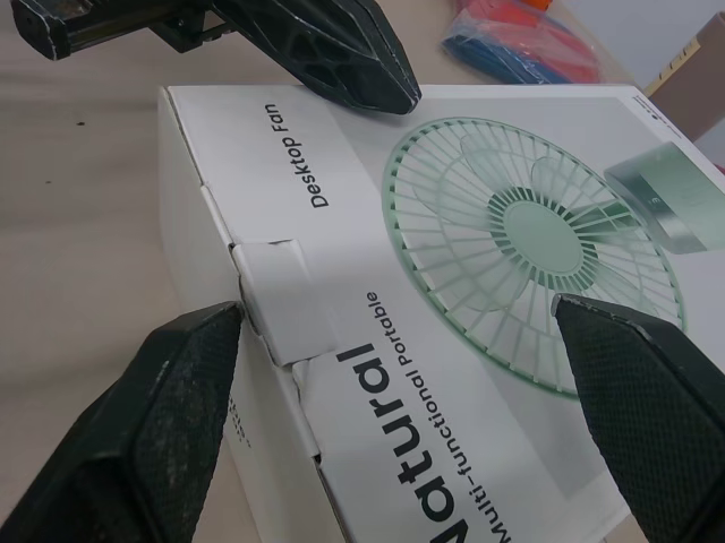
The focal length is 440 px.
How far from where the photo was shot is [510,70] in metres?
0.380

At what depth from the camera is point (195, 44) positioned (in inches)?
6.12

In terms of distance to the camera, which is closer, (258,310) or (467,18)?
(258,310)

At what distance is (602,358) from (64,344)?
0.183 metres

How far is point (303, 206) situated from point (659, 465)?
0.093 meters

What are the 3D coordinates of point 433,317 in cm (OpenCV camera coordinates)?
(1.7, 1.1, 11.3)

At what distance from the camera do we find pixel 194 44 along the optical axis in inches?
6.11

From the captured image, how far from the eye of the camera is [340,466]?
0.086 meters

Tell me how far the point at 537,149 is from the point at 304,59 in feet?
0.309

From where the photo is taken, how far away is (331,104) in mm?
146

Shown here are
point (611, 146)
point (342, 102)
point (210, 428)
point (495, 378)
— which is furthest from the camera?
point (611, 146)

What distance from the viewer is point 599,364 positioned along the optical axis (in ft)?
0.288

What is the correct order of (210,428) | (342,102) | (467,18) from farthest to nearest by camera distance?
(467,18)
(342,102)
(210,428)

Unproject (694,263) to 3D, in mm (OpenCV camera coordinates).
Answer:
(123, -4, 165)

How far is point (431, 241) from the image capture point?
12.7 centimetres

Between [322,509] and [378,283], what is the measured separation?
0.052m

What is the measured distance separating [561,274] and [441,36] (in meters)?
0.368

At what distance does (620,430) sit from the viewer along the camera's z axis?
0.260ft

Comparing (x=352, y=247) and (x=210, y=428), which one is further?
(x=352, y=247)

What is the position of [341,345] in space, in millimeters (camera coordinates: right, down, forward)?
(-5, 16, 100)

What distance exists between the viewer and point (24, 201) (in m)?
0.195

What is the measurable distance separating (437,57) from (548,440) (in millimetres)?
379

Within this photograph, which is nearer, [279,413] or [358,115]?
[279,413]
